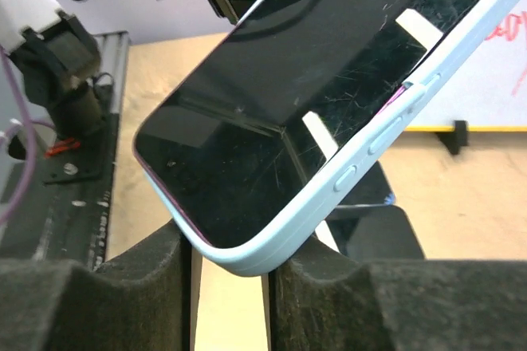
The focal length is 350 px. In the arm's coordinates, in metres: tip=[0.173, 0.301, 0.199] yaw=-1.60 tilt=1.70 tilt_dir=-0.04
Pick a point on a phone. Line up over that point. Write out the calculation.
Phone: pixel (261, 140)
Going straight down, the gripper lands at: (230, 200)
Offset right in the image ≈ 0.012 m
Offset up in the image ≈ -0.026 m (measured in the arm's xy plane; from this camera angle, the point appears above the landing spot)
Image right, in the arm's axes = (cos(yaw), sin(yaw)) = (cos(-1.60), sin(-1.60)) = (-0.029, -1.000)
Image up, in the arm's axes = (-sin(yaw), cos(yaw)) = (1.000, -0.029)
Move = offset right × image right + offset up × image up = 0.012 × (-0.029, -1.000) + (-0.026) × (1.000, -0.029) = (-0.026, -0.011) m
Target = tip + move = (0.173, 0.301) + (-0.026, -0.011) = (0.147, 0.290) m
Length of the move = √((-0.026)² + (-0.011)²) = 0.028 m
Lined up to begin with (within 0.02 m)? 0.028 ≥ 0.02, so no
